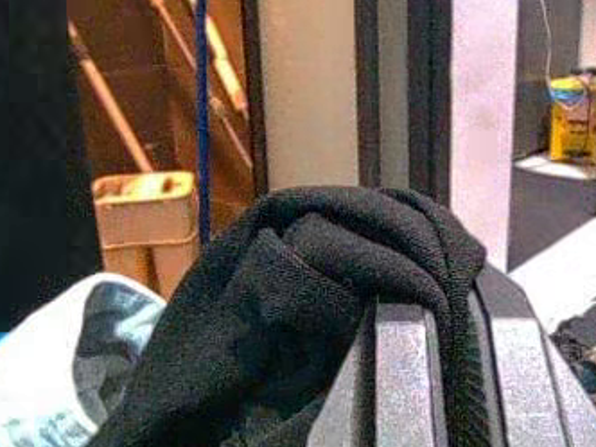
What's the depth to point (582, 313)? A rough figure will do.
138 centimetres.

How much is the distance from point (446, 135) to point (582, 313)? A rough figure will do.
53 centimetres.

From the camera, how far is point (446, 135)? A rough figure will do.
110 centimetres.

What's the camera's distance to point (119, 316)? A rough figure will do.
35 centimetres.

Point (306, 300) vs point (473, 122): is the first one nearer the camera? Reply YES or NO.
YES.

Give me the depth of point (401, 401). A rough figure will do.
8 centimetres.

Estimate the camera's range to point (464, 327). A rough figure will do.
9 centimetres.

